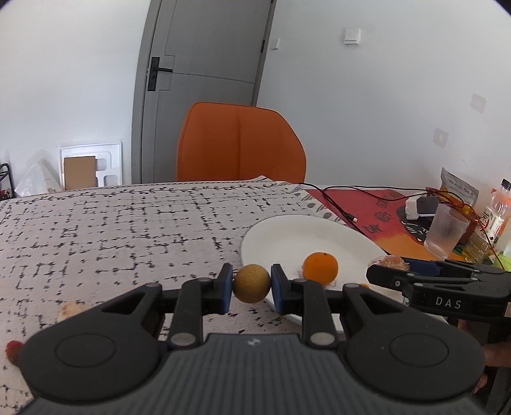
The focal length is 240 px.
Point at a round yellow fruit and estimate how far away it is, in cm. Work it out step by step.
Pixel: (252, 281)
Endpoints: (235, 275), (268, 292)
Apparent size = √((268 - 235)² + (292 - 275)²) = 37 px
Actual size ≈ 2.1 cm
Distance from the camera = focal length × actual size / apparent size = 240 × 2.1 / 37 = 13.6 cm
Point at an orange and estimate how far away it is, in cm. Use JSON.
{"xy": [320, 267], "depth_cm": 26.0}
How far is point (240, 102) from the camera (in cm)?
162.9
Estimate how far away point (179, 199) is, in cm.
41.2
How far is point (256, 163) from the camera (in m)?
0.838
